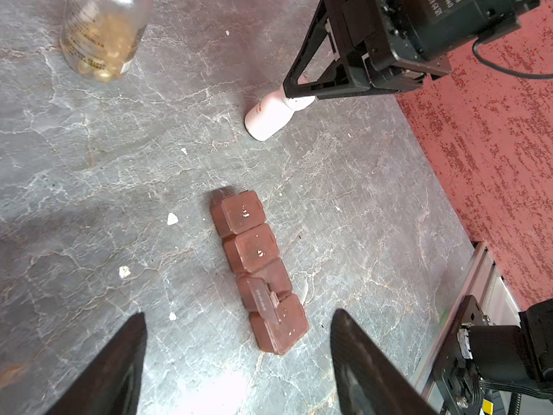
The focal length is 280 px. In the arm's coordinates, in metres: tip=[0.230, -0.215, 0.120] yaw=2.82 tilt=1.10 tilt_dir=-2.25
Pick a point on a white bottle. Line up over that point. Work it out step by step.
White bottle: pixel (268, 116)
Where the gripper would land: (132, 335)
Error right in the picture ~ 0.092 m
Error up in the picture ~ 0.178 m
Picture right, in the arm's axes = (cos(yaw), sin(yaw)) = (cos(2.82), sin(2.82)) = (-0.949, 0.316)
Picture up, in the arm's axes = (-sin(yaw), cos(yaw)) = (-0.316, -0.949)
Move = error right * picture right + error up * picture up = 0.092 * (-0.949, 0.316) + 0.178 * (-0.316, -0.949) = (-0.144, -0.140) m
Target = tip + move = (0.230, -0.215) + (-0.144, -0.140) = (0.086, -0.355) m
Length of the move = sqrt((-0.144)**2 + (-0.140)**2) = 0.201 m
Lined up before the move (within 0.02 m)? 0.201 >= 0.02, so no
